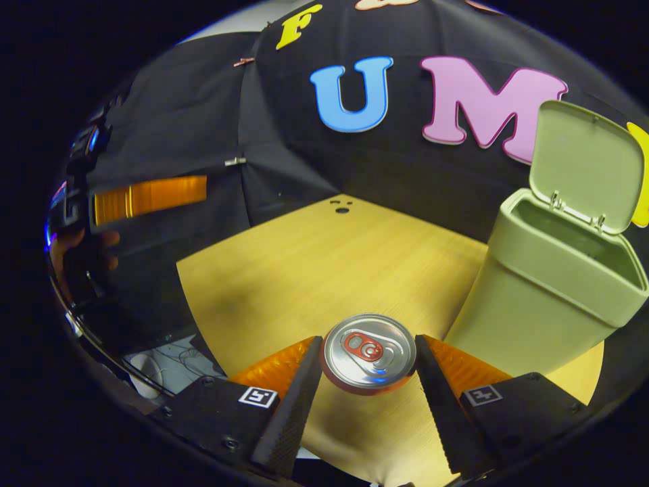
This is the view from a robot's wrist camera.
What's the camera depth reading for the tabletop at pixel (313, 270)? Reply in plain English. Estimated at 52.5 centimeters.
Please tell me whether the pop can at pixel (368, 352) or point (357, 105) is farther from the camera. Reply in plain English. Point (357, 105) is deeper.
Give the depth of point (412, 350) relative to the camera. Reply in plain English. The camera is 10.7 centimeters from point (412, 350).
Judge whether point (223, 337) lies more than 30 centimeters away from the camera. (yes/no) yes
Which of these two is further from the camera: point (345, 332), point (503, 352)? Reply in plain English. Point (503, 352) lies farther out.
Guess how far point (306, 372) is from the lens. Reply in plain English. Looks like 9.7 centimeters.
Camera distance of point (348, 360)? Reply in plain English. It's about 11.0 centimeters away.
